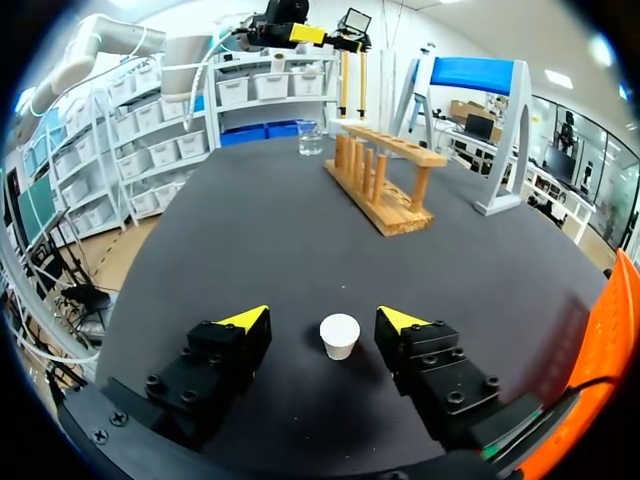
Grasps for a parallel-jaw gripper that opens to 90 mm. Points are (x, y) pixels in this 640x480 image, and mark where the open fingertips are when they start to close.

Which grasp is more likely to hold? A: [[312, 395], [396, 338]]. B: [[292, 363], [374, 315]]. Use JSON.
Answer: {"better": "B", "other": "slips"}

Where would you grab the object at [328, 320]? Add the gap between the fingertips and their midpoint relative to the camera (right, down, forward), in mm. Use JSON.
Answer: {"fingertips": [[303, 338], [373, 343]], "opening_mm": 43, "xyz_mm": [8, 66, 118]}

